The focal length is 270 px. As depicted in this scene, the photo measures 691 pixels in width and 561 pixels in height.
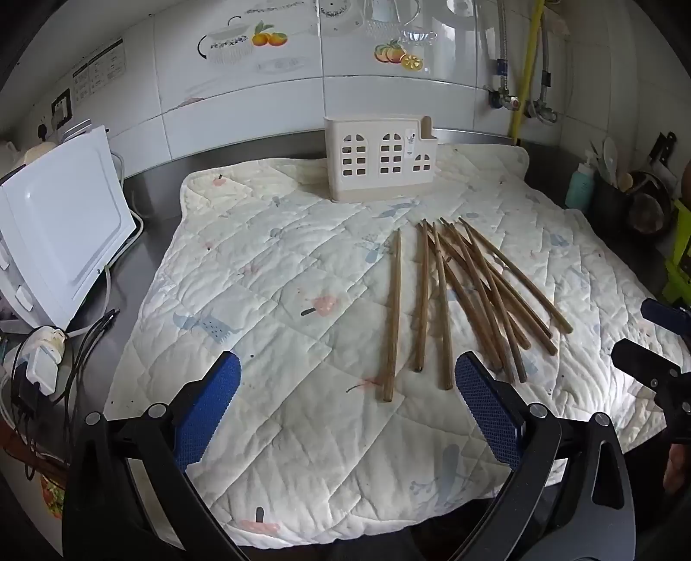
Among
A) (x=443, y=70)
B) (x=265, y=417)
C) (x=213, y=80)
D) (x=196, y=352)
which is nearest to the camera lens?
(x=265, y=417)

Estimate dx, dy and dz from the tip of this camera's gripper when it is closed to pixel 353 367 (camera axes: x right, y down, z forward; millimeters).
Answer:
(4, 36, 75)

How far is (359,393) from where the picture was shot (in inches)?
7.35

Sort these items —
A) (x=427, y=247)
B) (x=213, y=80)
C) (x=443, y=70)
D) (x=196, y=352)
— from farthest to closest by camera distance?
(x=443, y=70), (x=213, y=80), (x=427, y=247), (x=196, y=352)

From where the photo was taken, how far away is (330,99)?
0.421m

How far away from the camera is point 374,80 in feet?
1.330

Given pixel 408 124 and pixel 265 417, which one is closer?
pixel 265 417

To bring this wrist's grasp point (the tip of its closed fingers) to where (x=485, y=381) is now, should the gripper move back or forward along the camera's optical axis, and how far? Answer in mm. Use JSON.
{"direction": "back", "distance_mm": 49}

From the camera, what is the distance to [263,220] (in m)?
0.400

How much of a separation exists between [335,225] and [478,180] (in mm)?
370

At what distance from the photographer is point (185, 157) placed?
42.5cm

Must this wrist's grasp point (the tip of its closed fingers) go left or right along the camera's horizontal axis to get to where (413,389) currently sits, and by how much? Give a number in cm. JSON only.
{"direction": "right", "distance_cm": 5.0}

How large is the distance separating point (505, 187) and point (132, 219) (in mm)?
815

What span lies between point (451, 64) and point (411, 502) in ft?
2.192

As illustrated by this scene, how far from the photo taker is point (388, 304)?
10.08 inches

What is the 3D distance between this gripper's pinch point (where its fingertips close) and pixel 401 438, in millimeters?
88

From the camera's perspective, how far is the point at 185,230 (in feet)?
1.318

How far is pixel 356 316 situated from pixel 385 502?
0.164m

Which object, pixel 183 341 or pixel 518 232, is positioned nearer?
pixel 183 341

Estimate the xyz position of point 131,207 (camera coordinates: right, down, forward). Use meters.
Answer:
(-0.496, -0.164, 0.442)

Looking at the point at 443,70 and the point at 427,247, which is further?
the point at 443,70

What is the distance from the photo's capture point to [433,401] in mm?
177

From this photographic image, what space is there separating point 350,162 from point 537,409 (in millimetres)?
410

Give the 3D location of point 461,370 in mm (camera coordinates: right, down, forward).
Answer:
(49, 40, 105)

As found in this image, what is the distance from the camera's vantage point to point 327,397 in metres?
0.185

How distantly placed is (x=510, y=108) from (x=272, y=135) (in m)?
0.497

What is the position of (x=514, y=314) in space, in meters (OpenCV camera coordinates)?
(0.171, 0.037, 0.235)
